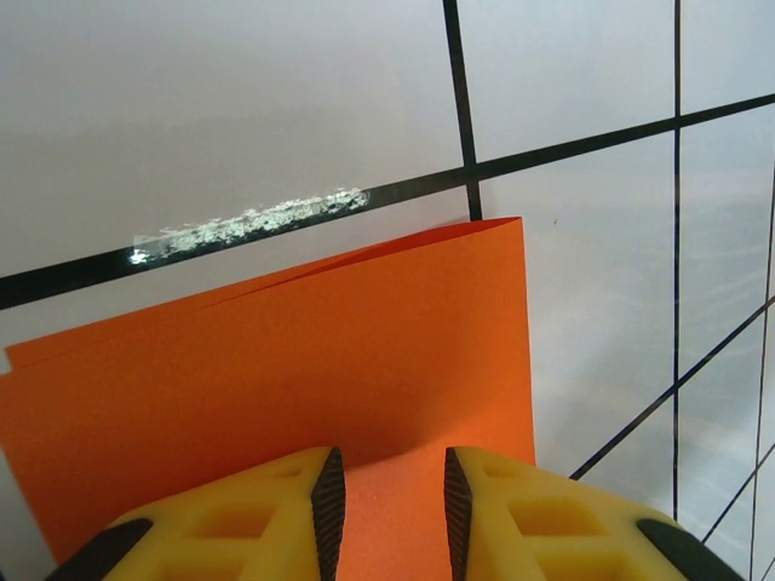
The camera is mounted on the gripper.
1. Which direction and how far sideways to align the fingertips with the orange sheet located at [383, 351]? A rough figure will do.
Left by 2 mm.
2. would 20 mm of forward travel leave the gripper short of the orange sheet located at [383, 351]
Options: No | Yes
No
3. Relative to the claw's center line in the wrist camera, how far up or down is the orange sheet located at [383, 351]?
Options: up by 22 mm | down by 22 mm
up by 22 mm
